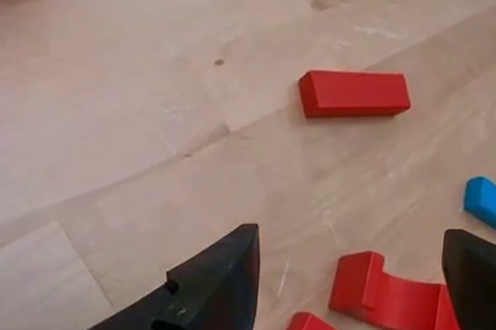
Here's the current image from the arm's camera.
Say how far the red block near (x=339, y=93) is from the blue block near (x=491, y=203).
As the crow flies, the red block near (x=339, y=93) to the blue block near (x=491, y=203) is 5.6 in.
I'm curious how wide the red block near (x=339, y=93) is.
The real-world width of the red block near (x=339, y=93) is close to 1.0 in.
distance camera the blue block near (x=491, y=203)
The blue block near (x=491, y=203) is at a depth of 12.5 in.
